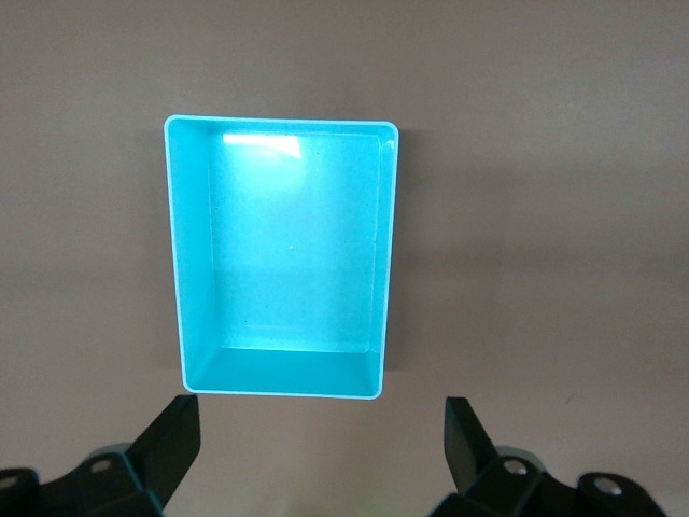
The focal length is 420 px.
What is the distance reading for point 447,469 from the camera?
2.162 feet

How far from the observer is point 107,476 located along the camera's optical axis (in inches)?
4.05

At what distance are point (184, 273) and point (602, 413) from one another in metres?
0.63

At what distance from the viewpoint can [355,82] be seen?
0.51m

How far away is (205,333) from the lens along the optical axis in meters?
0.55

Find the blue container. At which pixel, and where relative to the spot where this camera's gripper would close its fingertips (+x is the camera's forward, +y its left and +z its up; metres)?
(192, 269), offset (0.341, 0.179, 0.054)

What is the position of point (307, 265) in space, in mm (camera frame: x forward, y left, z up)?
(570, 55, -3)

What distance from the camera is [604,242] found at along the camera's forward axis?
56.0 cm

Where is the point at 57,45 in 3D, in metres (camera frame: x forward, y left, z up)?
(0.499, 0.350, 0.262)

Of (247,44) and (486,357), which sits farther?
(486,357)

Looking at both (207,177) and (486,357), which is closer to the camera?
(207,177)

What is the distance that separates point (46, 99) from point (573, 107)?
655 mm

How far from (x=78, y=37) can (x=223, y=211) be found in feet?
0.86

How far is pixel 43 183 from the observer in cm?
54.1

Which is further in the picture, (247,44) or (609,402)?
(609,402)

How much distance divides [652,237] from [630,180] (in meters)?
0.09

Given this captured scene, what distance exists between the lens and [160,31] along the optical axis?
495mm

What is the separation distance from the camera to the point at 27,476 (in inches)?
4.22
